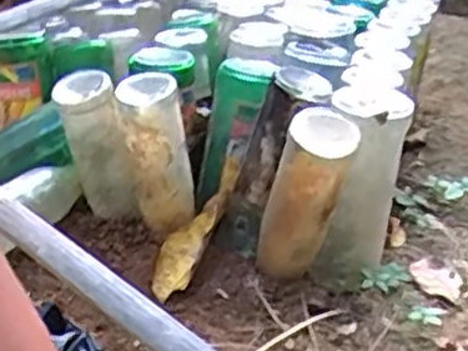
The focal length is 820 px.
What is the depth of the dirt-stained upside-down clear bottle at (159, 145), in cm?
83.5
